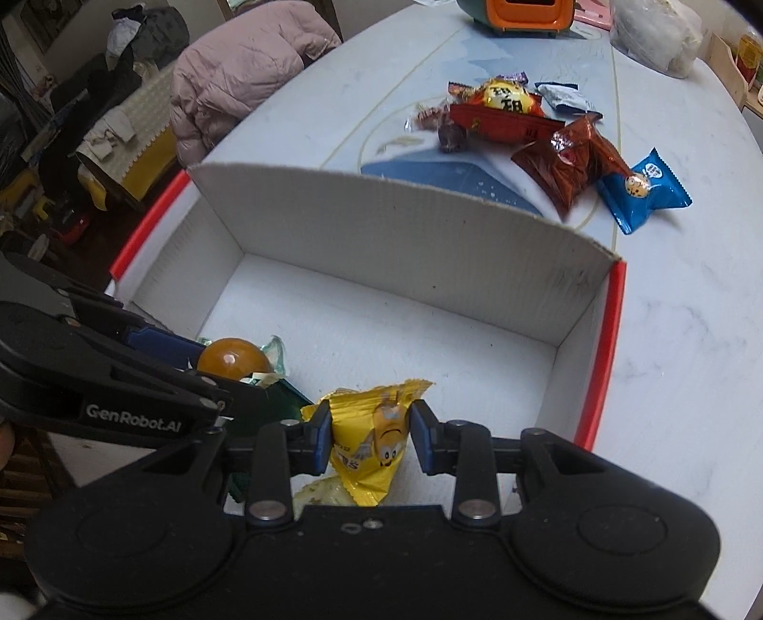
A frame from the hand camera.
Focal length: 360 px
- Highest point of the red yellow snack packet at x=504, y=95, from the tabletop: 6.4 centimeters
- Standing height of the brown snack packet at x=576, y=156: 6.2 centimeters
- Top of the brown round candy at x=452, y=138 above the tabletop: 3.0 centimeters
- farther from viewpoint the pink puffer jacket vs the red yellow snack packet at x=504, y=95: the pink puffer jacket
